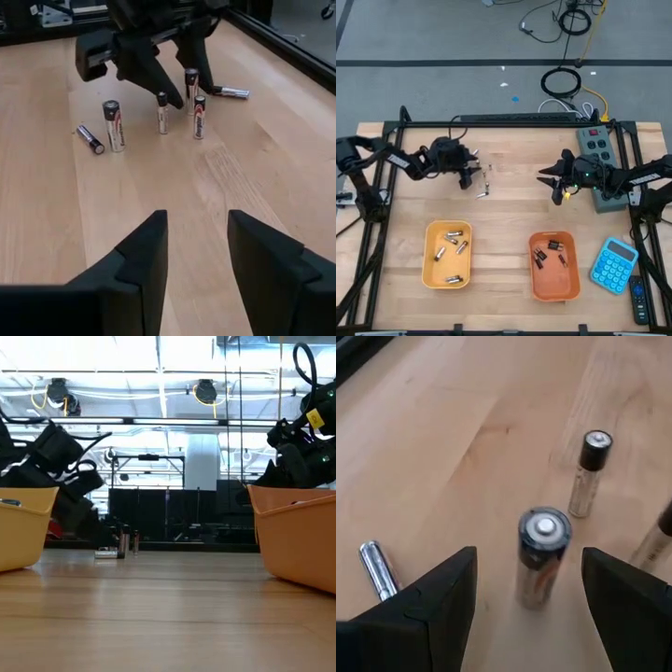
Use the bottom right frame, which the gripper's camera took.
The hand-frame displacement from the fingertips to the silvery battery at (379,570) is 60 mm to the left, 8 mm down and 6 mm forward.
